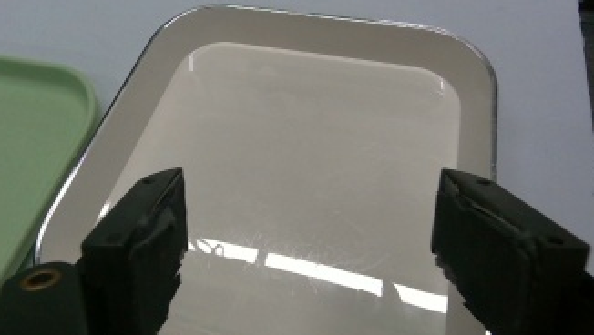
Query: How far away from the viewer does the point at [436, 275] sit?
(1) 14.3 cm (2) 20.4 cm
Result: 1
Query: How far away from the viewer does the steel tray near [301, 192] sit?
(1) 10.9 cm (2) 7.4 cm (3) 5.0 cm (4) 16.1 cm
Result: 4
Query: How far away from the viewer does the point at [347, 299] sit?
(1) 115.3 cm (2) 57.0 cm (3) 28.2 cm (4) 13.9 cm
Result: 4
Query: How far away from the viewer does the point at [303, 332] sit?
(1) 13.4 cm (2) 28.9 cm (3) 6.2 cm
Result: 1
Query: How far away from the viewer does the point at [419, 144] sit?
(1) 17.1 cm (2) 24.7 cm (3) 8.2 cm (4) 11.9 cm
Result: 1
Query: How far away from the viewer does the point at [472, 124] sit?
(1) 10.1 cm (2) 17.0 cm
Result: 2
